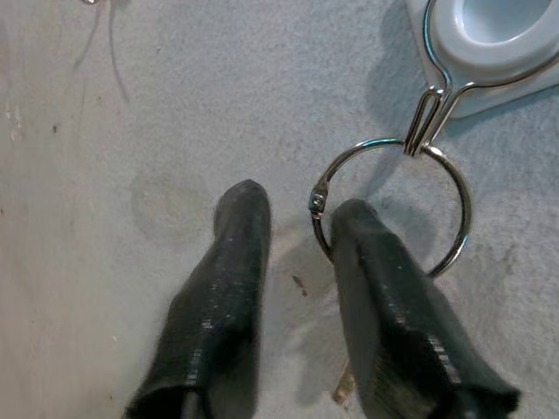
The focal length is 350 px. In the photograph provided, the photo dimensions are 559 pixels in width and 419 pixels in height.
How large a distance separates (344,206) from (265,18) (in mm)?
76

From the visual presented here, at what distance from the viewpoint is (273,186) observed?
0.450 feet

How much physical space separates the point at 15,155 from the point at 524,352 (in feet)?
1.555

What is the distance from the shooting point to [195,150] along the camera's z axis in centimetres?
16.9

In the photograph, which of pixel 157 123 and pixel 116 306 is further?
pixel 116 306

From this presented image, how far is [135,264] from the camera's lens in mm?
223

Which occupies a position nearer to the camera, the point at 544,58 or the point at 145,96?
the point at 544,58

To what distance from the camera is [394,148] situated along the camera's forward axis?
104 mm

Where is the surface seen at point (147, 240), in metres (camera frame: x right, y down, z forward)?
(-0.081, 0.022, 0.210)

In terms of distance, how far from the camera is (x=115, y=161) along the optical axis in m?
0.225

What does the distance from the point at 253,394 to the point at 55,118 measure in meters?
0.304

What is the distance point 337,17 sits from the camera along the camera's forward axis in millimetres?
112

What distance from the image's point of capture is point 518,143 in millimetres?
85

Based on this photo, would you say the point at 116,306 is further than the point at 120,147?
Yes

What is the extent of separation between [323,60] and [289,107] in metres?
0.020

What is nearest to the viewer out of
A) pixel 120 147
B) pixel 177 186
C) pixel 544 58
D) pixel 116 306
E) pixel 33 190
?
pixel 544 58

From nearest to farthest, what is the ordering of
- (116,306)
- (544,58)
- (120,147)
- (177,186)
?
(544,58) → (177,186) → (120,147) → (116,306)

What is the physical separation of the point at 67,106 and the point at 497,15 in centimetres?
28.4

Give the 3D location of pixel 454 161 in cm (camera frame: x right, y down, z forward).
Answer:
(4.5, -1.1, 9.3)

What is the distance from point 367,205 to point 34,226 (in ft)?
1.284

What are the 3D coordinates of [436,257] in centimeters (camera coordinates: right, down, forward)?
(4.2, 1.5, 9.9)

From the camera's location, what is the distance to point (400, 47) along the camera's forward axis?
0.099 m

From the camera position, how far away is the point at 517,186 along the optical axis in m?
0.086
